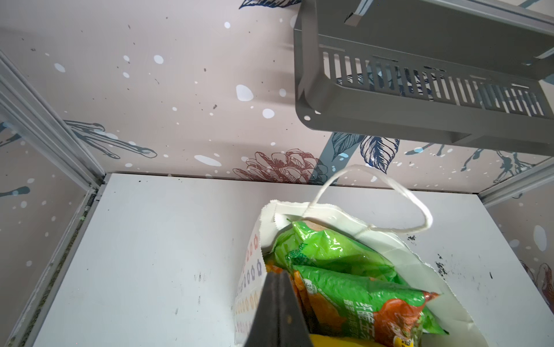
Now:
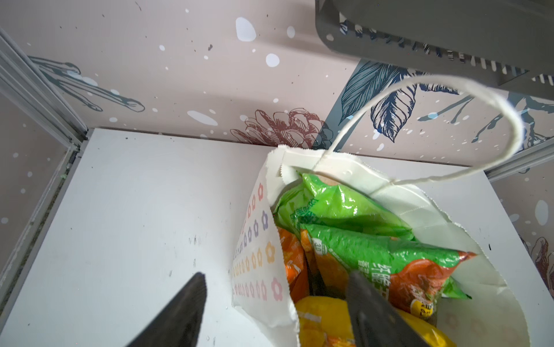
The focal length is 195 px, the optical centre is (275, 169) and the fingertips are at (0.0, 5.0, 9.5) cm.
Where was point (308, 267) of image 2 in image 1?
[302, 305]
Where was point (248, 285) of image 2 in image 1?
[247, 324]
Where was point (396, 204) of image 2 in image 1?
[378, 244]
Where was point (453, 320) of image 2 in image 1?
out of view
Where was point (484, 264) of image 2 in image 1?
[453, 301]
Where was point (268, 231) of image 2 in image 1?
[262, 277]
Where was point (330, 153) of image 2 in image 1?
[315, 204]
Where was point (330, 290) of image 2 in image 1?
[324, 327]
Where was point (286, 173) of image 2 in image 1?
[279, 220]
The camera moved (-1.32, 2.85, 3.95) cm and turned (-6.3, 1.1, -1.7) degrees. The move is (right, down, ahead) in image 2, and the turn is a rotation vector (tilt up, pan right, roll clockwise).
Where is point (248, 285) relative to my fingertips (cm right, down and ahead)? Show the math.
In image 1: (247, 324)
Lens distortion: small
With the camera's turn undone = (247, 324) rotated by (6.3, -1.1, 1.7) degrees = (241, 291)
Disparity in x = 241 - 248 = -7 px, too small to triangulate
Depth ≈ 20.7 cm
Right of the camera ≈ -2.9 cm
Down from the camera ≈ 11.5 cm
From the fingertips = (right, down, depth) - fingertips = (-2.9, 11.5, 20.7) - (0.0, 5.0, 9.5) = (-2.9, 6.5, 11.2) cm
Between the fingers? no
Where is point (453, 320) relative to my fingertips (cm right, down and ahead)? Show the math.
In image 1: out of view, so can't triangulate
Depth ≈ 19.8 cm
Right of the camera ≈ 18.1 cm
Down from the camera ≈ 14.4 cm
From the fingertips = (right, down, depth) - fingertips = (18.1, 14.4, 19.8) - (0.0, 5.0, 9.5) = (18.1, 9.4, 10.3) cm
Between the fingers? no
